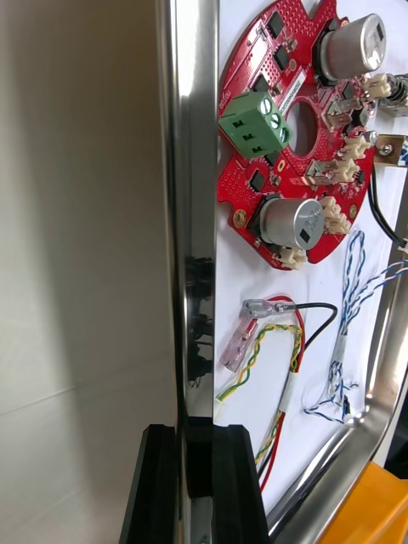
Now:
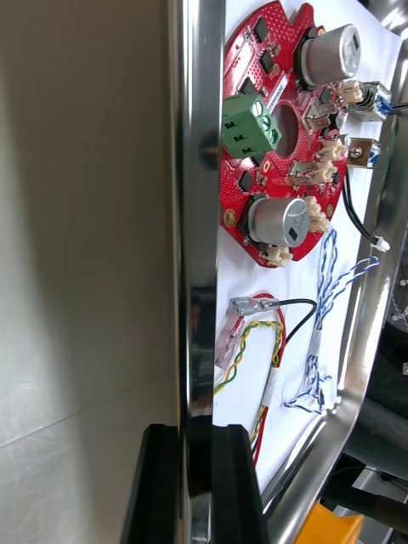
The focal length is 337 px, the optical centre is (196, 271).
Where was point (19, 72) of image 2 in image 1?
[144, 88]
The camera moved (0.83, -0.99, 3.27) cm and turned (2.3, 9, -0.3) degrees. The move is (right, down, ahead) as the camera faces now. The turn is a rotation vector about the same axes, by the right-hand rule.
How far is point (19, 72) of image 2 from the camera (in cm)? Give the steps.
In image 1: (144, 88)
Lens distortion: small
With the camera's turn undone = (144, 88) rotated by (-2.3, -9, 0.3) degrees = (91, 98)
Shift in x = 91 - 19 = 72 px
Pixels from centre = 91 - 196 = -105 px
Depth = (focal length * move right - pixels from centre * move ahead) / shift = (337 * 0.83 - (-105) * 3.27) / 72 = (279.71 - (-343.35)) / 72 = 623.06 / 72 = 8.7 cm
